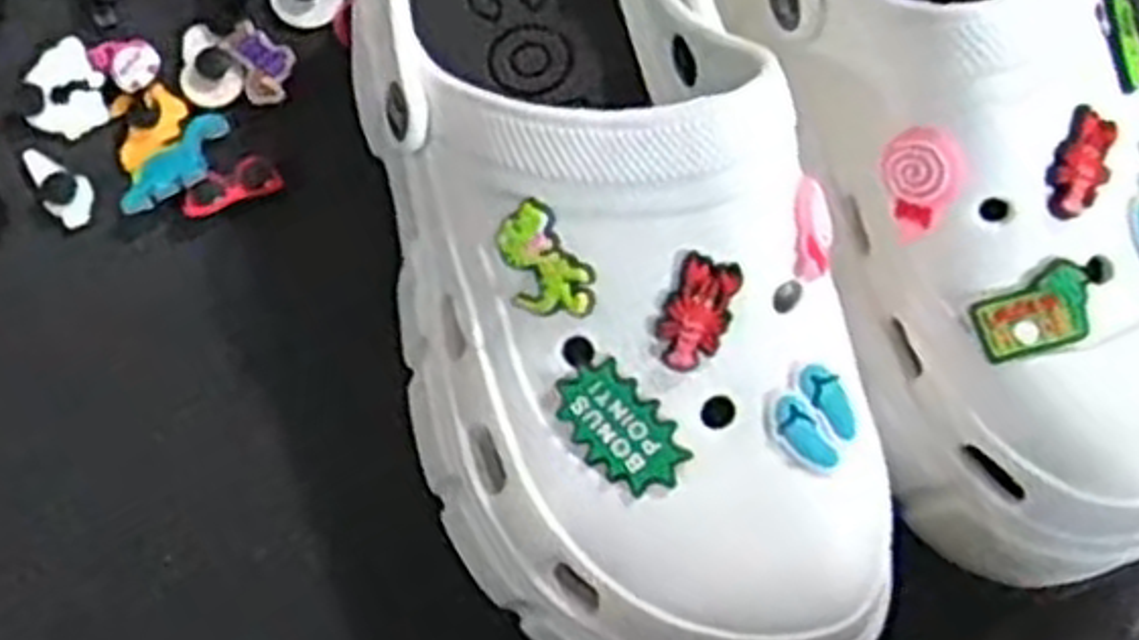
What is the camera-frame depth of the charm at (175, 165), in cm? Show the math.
Edges: (124, 215), (229, 121)
Actual size across the line of sight ≈ 4.5 cm
Size in the image = √((229 − 124)² + (215 − 121)²) = 141 px
Focal length ≈ 1260 px
Distance from the camera = focal length × actual size ÷ size in the image = 1260 × 4.5 ÷ 141 = 40.2 cm
